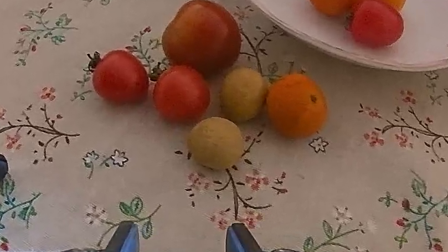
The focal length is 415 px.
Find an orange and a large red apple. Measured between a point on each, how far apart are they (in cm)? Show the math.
Orange: at (296, 104), depth ≈ 19.7 cm
Large red apple: at (202, 36), depth ≈ 21.5 cm
Offset in the image plane ≈ 5.9 cm
Depth offset = 21.5 − 19.7 = 1.8 cm
Distance = √(offset in the image plane² + depth offset²) = √(5.9² + 1.8²) = 6.2 cm
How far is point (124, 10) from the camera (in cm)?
27.4
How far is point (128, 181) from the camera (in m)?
0.21
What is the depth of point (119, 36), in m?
0.26
